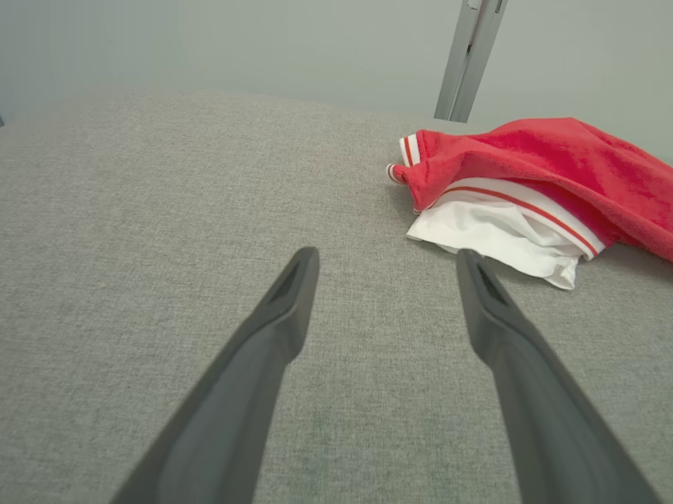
Along the camera's viewing axis, the point at (230,312) is 188 mm out.
Along the camera's viewing axis, the point at (312,27) is 618 mm out.
Along the camera's viewing axis, the point at (296,229) is 231 mm out.
Along the camera's viewing axis, the point at (79,239) is 218 mm out.
